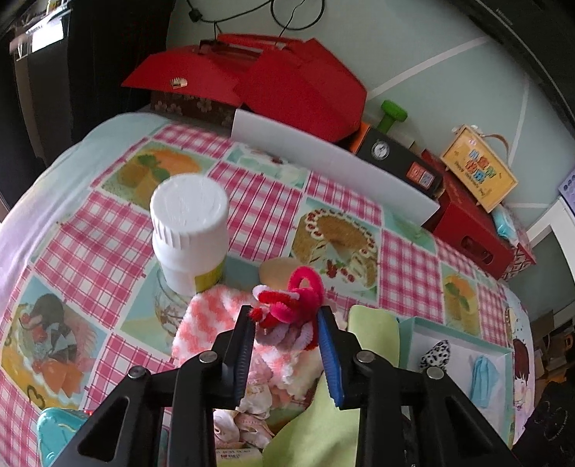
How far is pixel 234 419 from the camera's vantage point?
126 mm

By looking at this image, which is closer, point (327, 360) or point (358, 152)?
point (327, 360)

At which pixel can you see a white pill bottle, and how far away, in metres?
[190, 234], 0.125 metres

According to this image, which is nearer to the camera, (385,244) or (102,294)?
(102,294)

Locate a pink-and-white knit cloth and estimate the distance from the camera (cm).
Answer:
[207, 319], 17.3 cm

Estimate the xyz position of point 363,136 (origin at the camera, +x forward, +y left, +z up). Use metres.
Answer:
(0.349, -0.123, 0.159)

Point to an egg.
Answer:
(279, 270)

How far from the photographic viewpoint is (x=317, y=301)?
0.397ft

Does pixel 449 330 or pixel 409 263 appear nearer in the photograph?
pixel 449 330

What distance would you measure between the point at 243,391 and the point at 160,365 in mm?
132

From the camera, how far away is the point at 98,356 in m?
0.133

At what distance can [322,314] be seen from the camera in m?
0.108

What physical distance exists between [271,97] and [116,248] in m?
0.317

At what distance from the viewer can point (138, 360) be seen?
147 millimetres

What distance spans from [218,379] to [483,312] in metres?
0.460

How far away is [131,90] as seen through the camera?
41.6 cm

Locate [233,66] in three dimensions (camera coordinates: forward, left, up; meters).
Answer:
(0.395, 0.109, 0.351)

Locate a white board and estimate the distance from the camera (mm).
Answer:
(331, 164), 386 mm

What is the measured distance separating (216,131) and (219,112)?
5.0cm

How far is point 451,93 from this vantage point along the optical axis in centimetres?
44.5

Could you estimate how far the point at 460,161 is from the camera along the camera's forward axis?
47.9cm
